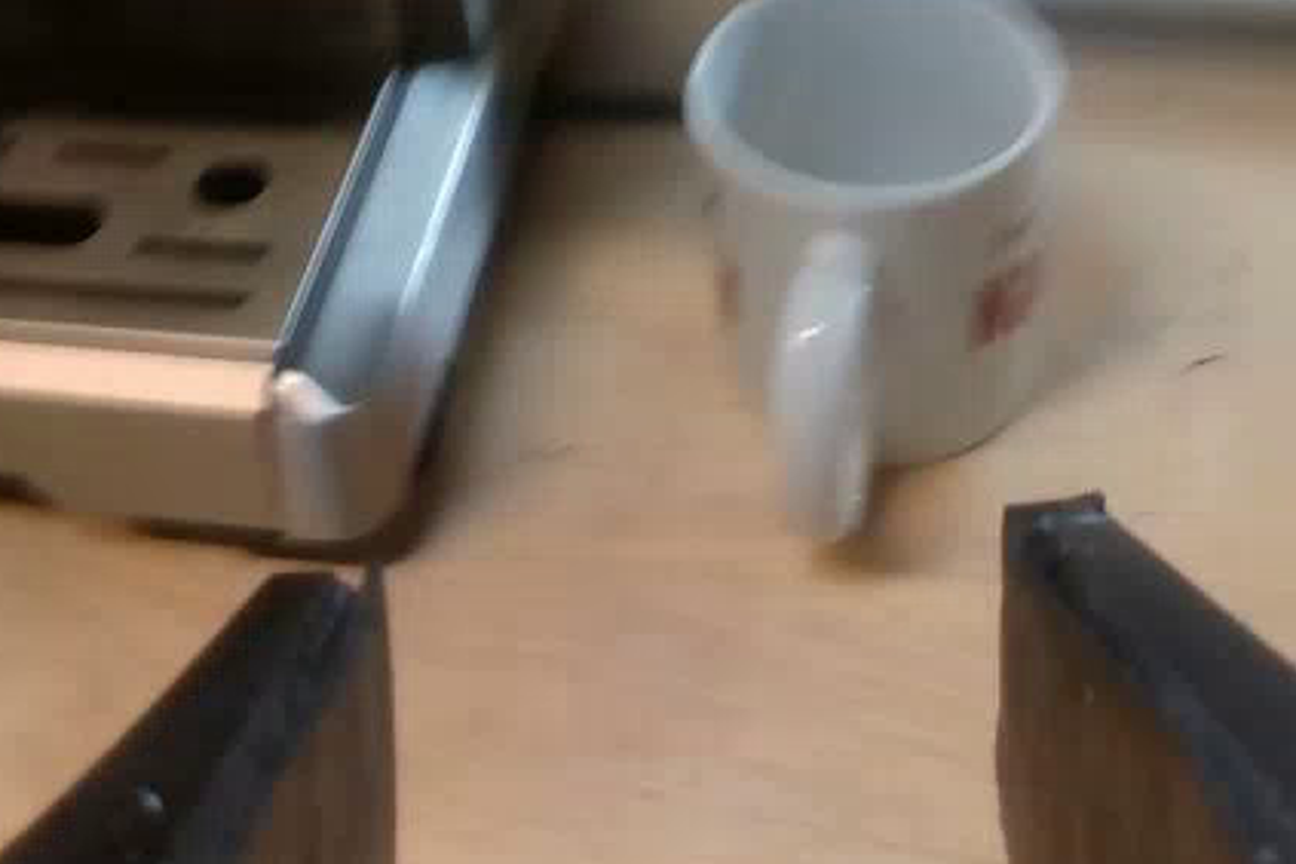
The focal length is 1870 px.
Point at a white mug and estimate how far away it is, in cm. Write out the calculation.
Pixel: (871, 124)
Edge pixels: (722, 250), (1039, 274)
Apparent size = √((1039 − 722)² + (274 − 250)²) = 318 px
Real size ≈ 6.8 cm
Depth = focal length × real size ÷ apparent size = 1870 × 6.8 ÷ 318 = 40.0 cm
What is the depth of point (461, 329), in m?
0.46
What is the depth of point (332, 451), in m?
0.41
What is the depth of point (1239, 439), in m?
0.43
